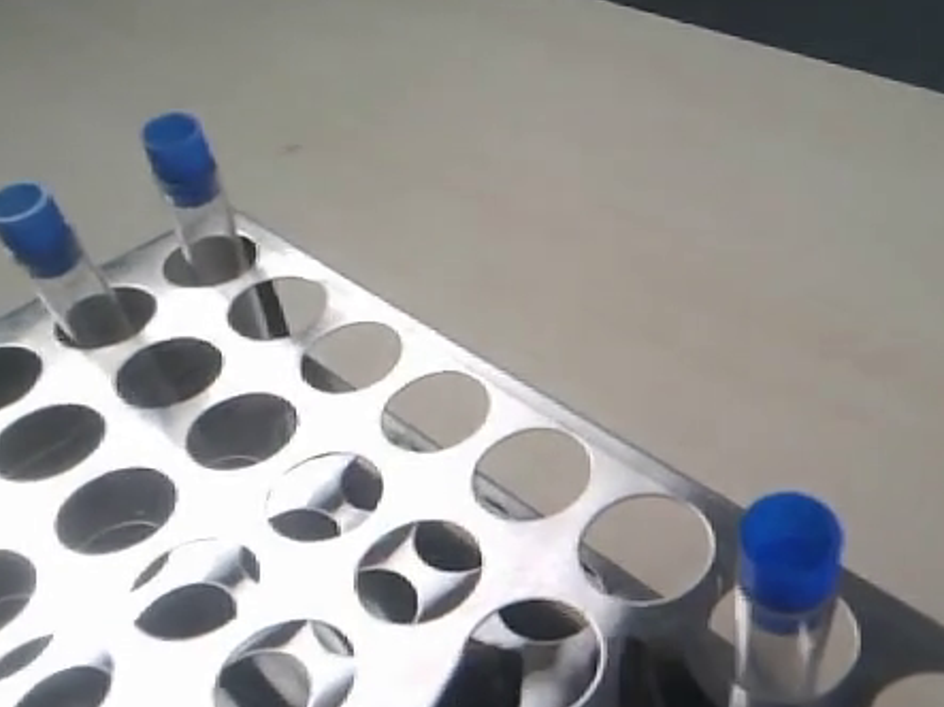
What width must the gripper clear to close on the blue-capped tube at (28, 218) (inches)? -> 0.4 inches
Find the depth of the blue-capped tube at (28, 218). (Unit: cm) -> 18.7 centimeters
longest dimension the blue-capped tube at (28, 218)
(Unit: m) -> 0.036 meters
